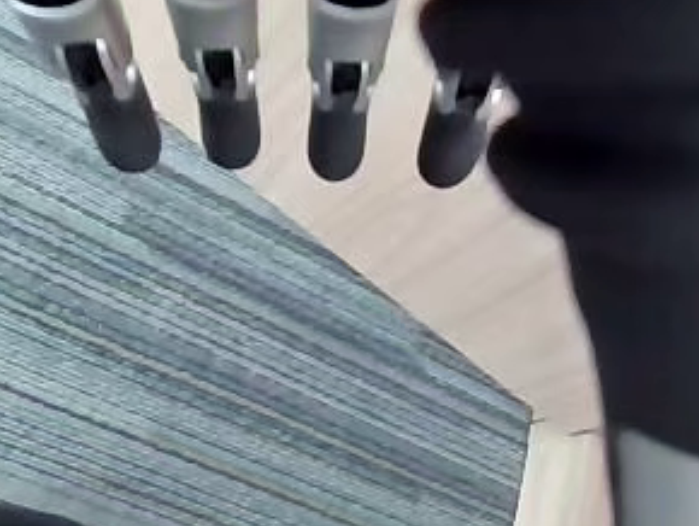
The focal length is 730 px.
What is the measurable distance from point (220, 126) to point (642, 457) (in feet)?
0.411

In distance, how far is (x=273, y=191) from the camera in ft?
1.583

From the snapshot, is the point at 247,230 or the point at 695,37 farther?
the point at 247,230

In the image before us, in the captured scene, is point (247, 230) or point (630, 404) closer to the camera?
point (630, 404)

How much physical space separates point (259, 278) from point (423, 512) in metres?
0.210

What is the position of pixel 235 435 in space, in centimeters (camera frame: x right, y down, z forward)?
(-7.8, 11.6, 48.0)

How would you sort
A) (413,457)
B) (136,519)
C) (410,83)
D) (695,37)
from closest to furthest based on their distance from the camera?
1. (695,37)
2. (410,83)
3. (136,519)
4. (413,457)

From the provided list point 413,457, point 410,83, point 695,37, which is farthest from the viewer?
point 413,457

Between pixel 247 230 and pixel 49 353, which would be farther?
pixel 247 230

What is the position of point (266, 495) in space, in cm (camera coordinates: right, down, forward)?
(-5.6, 15.6, 47.4)

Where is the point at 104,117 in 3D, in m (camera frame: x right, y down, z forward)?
(-0.049, -0.029, 0.148)

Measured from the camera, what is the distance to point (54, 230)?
47.8 cm

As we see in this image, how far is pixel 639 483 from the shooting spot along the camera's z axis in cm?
5.5

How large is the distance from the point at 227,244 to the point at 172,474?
0.551 feet

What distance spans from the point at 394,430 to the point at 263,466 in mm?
106

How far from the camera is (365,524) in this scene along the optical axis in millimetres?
498

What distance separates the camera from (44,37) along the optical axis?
0.396 feet

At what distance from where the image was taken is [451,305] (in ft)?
1.581

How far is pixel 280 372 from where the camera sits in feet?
1.673

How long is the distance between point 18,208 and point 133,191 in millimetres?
77

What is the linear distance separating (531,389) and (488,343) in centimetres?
5.2

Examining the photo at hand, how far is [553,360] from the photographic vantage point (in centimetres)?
47.6

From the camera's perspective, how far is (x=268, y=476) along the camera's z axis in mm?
480
